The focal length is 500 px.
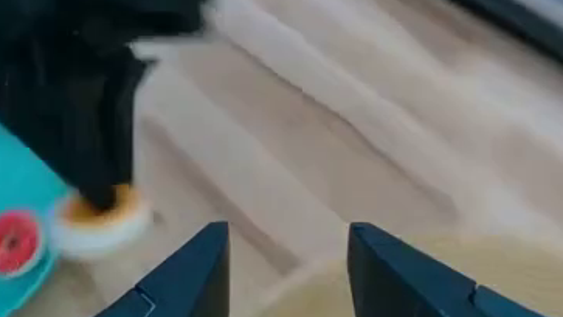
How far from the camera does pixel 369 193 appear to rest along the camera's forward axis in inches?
13.60

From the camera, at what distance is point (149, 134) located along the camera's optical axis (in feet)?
1.279

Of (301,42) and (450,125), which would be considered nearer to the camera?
(450,125)

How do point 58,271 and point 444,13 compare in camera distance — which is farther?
point 444,13

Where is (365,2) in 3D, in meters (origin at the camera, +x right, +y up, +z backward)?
(0.066, 0.123, -0.405)

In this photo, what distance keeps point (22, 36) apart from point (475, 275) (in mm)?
277

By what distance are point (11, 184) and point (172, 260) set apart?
36.1cm

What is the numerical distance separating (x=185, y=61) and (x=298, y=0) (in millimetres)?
105

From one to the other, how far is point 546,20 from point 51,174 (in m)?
0.380

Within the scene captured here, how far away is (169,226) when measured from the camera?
1.175 ft

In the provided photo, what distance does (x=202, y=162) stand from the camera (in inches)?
14.70

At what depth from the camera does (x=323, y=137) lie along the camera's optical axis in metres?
0.367

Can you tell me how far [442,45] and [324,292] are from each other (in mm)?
199

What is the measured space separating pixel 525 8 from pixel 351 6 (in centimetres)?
12.4

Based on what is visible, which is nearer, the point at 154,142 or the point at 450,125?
the point at 450,125

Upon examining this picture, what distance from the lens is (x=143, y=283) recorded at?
0.074 metres

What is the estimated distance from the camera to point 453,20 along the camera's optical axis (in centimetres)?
38.6

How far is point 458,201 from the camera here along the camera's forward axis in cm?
33.5

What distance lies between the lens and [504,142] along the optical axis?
1.131 ft

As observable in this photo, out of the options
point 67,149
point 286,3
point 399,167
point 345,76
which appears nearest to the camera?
point 67,149

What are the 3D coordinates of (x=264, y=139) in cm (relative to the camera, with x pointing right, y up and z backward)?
(-1.3, 1.4, -37.3)

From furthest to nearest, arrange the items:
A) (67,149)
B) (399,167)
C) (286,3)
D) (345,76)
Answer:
(286,3), (345,76), (399,167), (67,149)

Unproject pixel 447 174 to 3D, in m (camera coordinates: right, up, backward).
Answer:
(0.110, -0.011, -0.342)
